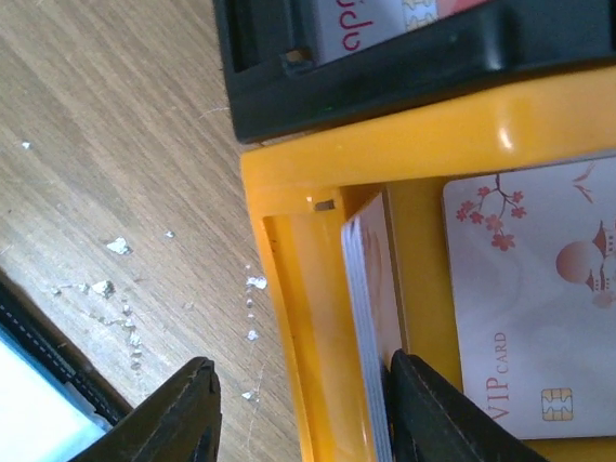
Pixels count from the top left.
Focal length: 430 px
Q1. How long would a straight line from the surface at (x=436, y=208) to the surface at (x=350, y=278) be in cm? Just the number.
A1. 5.4

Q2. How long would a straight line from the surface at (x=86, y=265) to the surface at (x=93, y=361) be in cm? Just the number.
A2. 3.3

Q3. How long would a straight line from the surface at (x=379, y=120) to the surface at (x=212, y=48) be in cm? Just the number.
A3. 7.8

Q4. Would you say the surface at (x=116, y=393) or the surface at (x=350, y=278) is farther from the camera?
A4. surface at (x=116, y=393)

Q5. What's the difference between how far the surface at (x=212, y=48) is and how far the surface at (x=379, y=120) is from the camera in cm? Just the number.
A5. 5.7

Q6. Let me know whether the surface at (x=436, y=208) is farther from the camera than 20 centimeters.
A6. No

